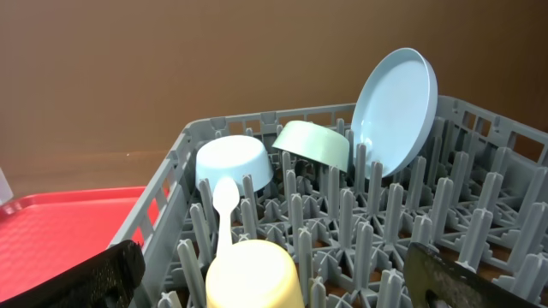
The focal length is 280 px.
my fingertips and the pale blue plate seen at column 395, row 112, less than 60 cm apart? Return JSON.
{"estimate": true}
